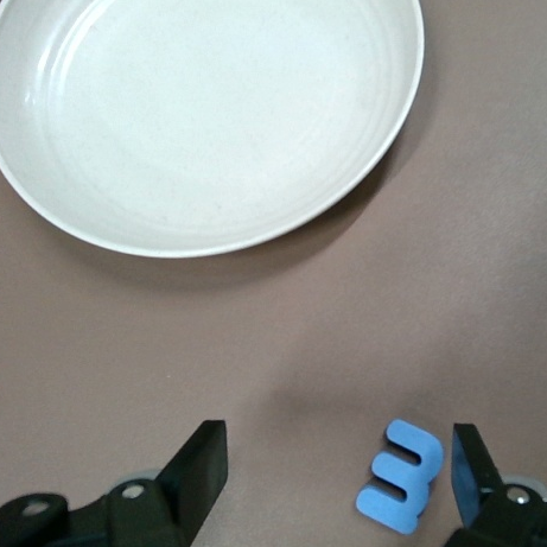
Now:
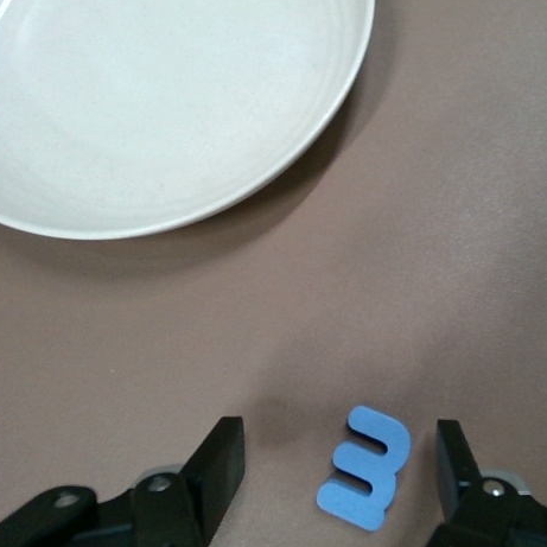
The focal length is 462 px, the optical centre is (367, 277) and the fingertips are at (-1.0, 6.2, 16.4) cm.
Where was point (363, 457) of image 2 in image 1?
[399, 467]
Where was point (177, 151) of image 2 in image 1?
[234, 176]
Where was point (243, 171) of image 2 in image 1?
[295, 198]
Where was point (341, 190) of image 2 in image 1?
[384, 219]
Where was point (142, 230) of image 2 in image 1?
[200, 252]
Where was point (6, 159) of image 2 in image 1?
[78, 177]
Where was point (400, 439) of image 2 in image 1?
[433, 451]
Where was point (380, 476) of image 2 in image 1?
[414, 484]
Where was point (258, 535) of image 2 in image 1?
[299, 534]
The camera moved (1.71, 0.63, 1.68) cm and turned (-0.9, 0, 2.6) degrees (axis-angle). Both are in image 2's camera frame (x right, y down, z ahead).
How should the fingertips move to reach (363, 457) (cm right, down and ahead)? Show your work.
Same point in image 1: (399, 467)
Lens distortion: small
Without the rotation = (399, 467) rotated by (0.9, 0, -2.6) degrees = (407, 457)
Shift in x = 407 - 363 = 44 px
Pixels from centre = 407 - 367 = 40 px
Depth = (focal length * move right - pixels from centre * move ahead) / shift = (462 * 1.71 - 40 * 1.68) / 44 = (790.02 - 67.2) / 44 = 722.82 / 44 = 16.4 cm
Right of the camera = (x - centre x) * depth / focal length = (363 - 367) * 16.4 / 462 = -0.1 cm
Down from the camera = (y - centre y) * depth / focal length = (457 - 277) * 16.4 / 462 = 6.4 cm
From the fingertips = (right, down, depth) - fingertips = (-0.1, 6.4, 16.4) - (-1.0, 6.2, 16.4) = (0.9, 0.2, 0.0) cm
Between the fingers? yes
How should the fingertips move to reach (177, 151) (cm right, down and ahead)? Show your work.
Same point in image 1: (234, 176)
Lens distortion: small
Without the rotation = (234, 176) rotated by (0.9, 0, -2.6) degrees = (229, 175)
Shift in x = 229 - 177 = 52 px
Pixels from centre = 229 - 367 = -138 px
Depth = (focal length * move right - pixels from centre * move ahead) / shift = (462 * 1.71 - (-138) * 1.68) / 52 = (790.02 - (-231.84)) / 52 = 1021.86 / 52 = 19.7 cm
Right of the camera ~ -8.2 cm
Down from the camera ~ -5.4 cm
From the fingertips = (right, down, depth) - fingertips = (-8.2, -5.4, 19.7) - (-1.0, 6.2, 16.4) = (-7.2, -11.6, 3.3) cm
Between the fingers? no
